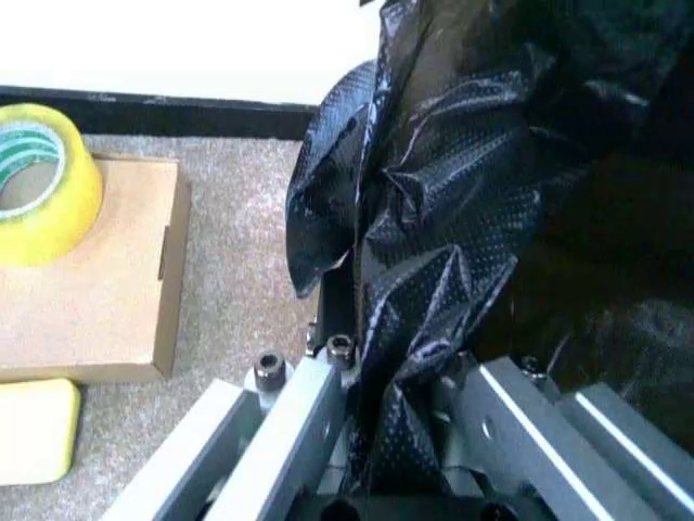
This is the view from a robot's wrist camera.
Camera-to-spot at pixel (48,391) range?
Approximately 331mm.
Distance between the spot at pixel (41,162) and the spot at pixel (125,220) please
Looks like 88mm.
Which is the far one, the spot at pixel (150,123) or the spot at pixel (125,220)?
the spot at pixel (150,123)
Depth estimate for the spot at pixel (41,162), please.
It's roughly 356mm from the lens.
